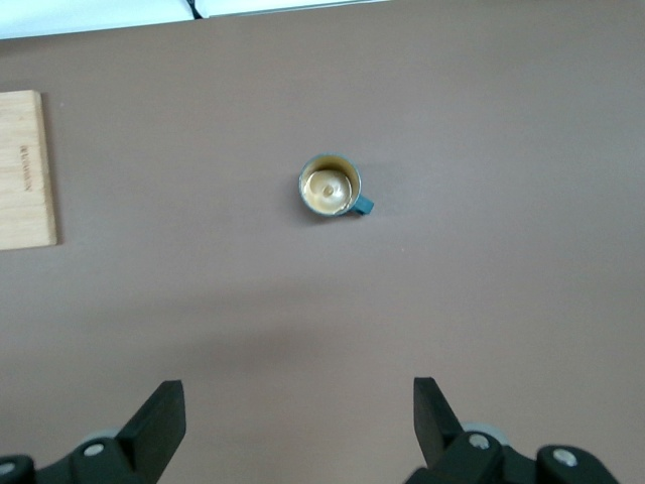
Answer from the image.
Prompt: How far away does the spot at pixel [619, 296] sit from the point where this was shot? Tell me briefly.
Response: The spot at pixel [619, 296] is at a depth of 609 millimetres.

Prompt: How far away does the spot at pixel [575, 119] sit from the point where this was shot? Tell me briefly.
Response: The spot at pixel [575, 119] is at a depth of 602 millimetres.

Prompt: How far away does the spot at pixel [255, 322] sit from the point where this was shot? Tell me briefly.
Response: The spot at pixel [255, 322] is at a depth of 612 millimetres.

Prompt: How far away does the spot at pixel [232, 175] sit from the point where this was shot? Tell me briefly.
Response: The spot at pixel [232, 175] is at a depth of 607 millimetres.

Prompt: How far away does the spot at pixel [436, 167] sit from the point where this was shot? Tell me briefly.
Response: The spot at pixel [436, 167] is at a depth of 606 millimetres.

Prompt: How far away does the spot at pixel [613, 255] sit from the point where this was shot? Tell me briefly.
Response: The spot at pixel [613, 255] is at a depth of 607 millimetres.

